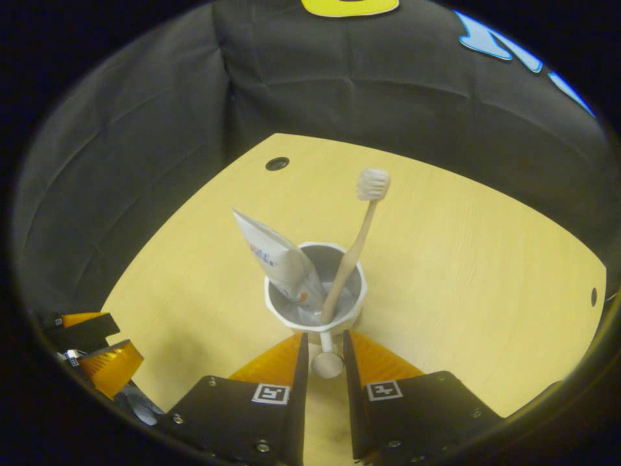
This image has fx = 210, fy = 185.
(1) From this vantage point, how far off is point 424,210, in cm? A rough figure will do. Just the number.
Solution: 27
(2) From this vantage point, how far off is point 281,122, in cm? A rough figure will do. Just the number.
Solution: 64
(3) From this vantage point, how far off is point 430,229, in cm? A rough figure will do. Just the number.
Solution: 25
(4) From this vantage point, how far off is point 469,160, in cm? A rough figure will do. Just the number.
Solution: 33
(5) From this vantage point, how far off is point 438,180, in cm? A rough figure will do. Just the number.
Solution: 32
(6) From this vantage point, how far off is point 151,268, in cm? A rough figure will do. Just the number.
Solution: 28
